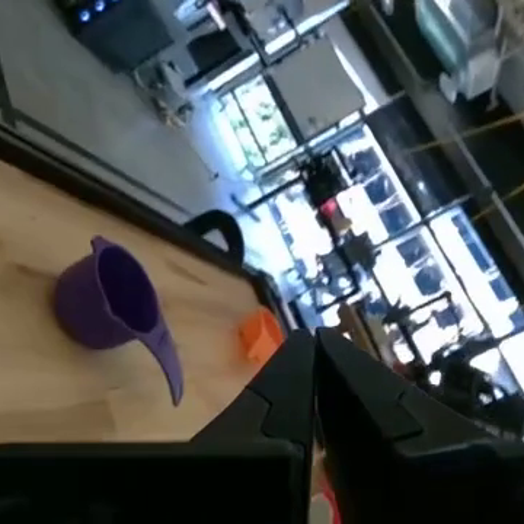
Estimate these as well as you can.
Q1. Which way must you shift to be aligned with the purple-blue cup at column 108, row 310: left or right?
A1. Hmm, left.

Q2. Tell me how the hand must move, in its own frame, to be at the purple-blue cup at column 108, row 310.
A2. Move 12.1 cm to the left, 8.4 cm down and 19.7 cm forward.

